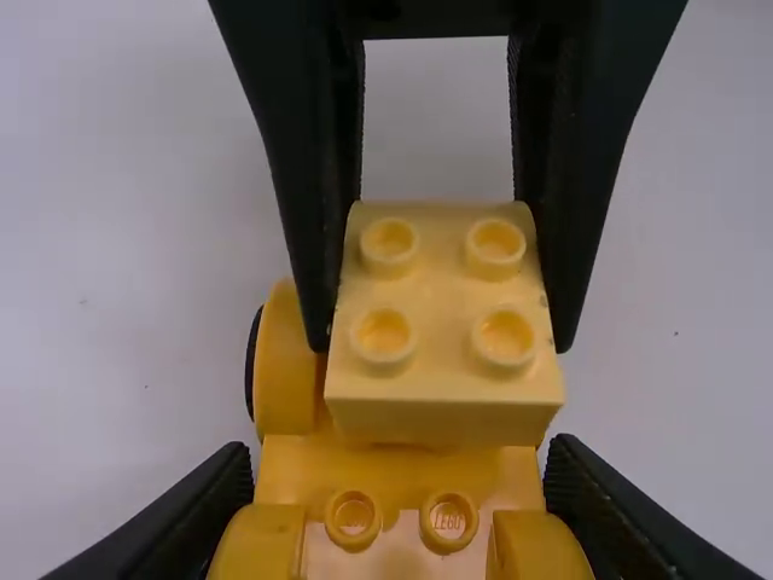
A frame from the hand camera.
**For a straight-on approach to the yellow block at <443, 308>, what lateral and vertical repositioning does the gripper need first? Spell it out.**
One centimetre right, then four centimetres up.

